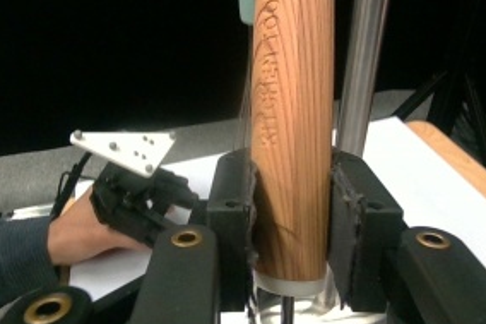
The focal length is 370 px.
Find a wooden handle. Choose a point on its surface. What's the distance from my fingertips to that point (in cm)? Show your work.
Where the fingertips would meet: pixel (280, 185), depth ≈ 11.2 cm
Wooden handle: pixel (291, 120), depth ≈ 9.3 cm
Forward = object depth − fingertip depth = 9.3 − 11.2 = -1.9 cm
Right of the fingertips ≈ 0.1 cm
Down from the fingertips ≈ -1.7 cm
Distance = √(forward² + right² + down²) = √((-1.9)² + 0.1² + (-1.7)²) = 2.6 cm
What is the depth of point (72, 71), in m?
1.166
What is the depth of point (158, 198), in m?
0.391
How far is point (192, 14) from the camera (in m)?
1.147
